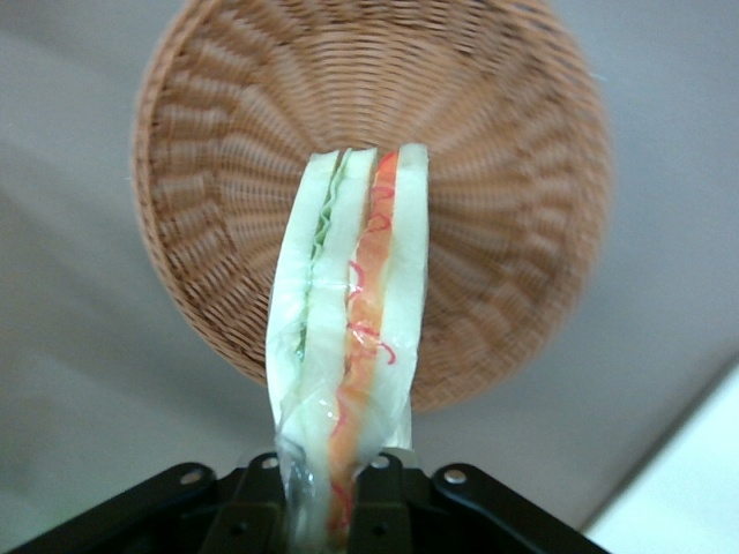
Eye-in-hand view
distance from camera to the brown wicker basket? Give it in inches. About 12.0 in from the camera.
